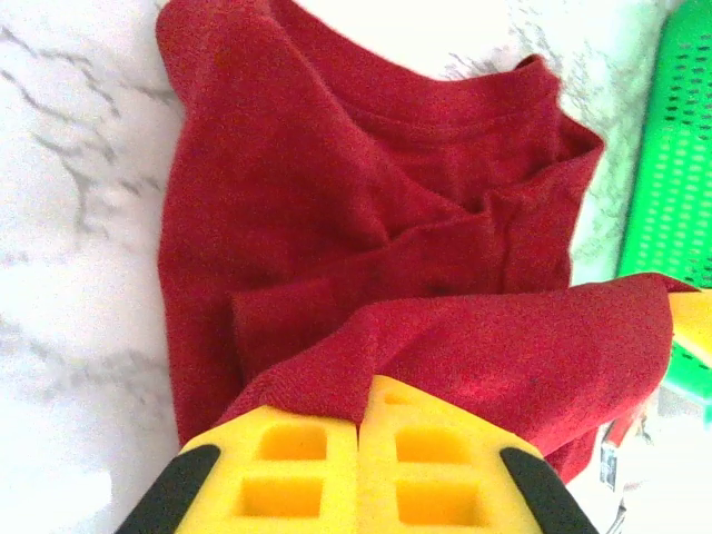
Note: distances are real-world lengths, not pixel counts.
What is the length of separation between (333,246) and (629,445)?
582 millimetres

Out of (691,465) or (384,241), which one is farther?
(691,465)

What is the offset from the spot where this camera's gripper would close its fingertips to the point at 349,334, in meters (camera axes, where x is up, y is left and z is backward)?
(0.014, 0.002, -0.001)

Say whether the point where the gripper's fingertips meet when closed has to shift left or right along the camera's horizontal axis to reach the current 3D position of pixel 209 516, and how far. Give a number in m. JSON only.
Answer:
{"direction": "left", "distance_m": 0.018}

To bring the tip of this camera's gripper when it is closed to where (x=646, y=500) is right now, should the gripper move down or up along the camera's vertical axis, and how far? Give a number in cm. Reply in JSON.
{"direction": "down", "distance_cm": 34.7}

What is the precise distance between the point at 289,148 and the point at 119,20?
4.9 centimetres

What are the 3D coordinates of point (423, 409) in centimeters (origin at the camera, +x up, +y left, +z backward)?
(-2.5, -1.2, -7.6)

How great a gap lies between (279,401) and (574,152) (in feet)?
0.765

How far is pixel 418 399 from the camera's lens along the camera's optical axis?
80 mm

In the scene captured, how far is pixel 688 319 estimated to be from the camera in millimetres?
212

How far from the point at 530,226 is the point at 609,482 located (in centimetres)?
49.9

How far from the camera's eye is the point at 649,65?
13.25 inches

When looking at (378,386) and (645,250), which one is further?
(645,250)

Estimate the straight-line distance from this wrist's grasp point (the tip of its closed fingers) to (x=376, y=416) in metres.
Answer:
0.022

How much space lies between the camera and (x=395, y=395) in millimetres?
82

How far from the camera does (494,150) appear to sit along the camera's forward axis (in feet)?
0.653

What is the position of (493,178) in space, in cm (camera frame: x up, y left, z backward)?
(4.0, -6.4, -20.1)

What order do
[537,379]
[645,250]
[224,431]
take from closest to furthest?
[224,431] < [537,379] < [645,250]

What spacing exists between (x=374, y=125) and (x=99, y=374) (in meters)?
0.113

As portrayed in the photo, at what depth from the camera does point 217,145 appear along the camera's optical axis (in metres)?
0.111

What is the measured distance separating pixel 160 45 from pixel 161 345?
3.10 inches

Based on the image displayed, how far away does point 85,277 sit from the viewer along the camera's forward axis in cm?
10.6

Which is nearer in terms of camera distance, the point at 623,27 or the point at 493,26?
the point at 493,26

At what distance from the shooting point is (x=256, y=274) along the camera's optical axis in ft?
0.414

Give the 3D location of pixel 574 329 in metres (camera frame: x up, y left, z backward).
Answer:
(-0.025, -0.084, -0.164)

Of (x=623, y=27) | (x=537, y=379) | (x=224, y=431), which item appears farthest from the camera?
(x=623, y=27)

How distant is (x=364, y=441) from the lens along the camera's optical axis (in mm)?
67
